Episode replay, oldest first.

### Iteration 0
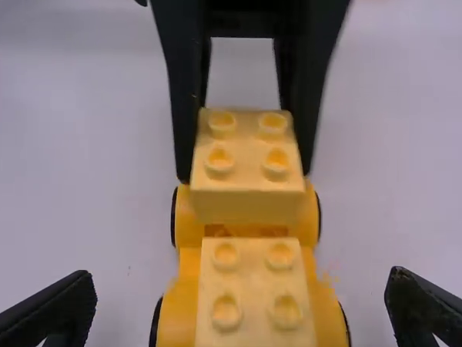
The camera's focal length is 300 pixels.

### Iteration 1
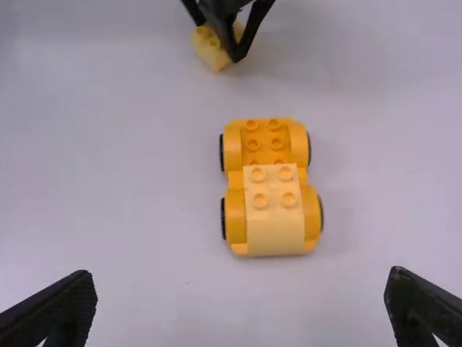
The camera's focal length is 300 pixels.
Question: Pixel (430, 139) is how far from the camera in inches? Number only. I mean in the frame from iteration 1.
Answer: 8.8

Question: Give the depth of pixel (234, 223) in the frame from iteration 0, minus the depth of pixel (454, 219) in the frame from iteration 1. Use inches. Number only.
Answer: -4.0

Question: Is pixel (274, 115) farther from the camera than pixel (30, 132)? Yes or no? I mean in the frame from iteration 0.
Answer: No

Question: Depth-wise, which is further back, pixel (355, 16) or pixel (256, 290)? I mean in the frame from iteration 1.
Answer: pixel (355, 16)

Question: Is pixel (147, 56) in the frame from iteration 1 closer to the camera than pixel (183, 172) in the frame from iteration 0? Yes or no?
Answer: No

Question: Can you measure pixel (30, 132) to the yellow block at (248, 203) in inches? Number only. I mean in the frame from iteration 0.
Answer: 6.6

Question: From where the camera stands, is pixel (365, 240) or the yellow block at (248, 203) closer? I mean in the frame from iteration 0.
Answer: yellow block at (248, 203)

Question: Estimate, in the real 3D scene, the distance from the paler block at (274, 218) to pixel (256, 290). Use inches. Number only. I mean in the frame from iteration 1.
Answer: 2.0

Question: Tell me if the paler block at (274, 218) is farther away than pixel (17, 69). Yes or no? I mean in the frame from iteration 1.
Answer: No

